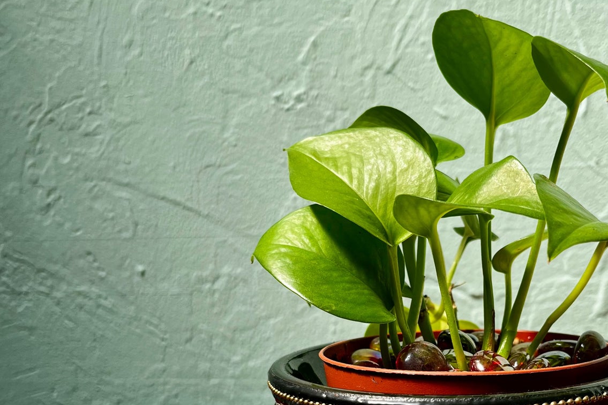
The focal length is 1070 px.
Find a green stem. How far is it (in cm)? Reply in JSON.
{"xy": [538, 239], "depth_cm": 42.1}
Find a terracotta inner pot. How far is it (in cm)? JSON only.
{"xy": [454, 379], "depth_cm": 35.5}
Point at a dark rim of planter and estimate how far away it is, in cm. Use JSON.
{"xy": [318, 394], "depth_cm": 35.4}
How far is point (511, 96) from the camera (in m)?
0.43
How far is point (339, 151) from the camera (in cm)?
37.1
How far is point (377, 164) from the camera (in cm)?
37.3
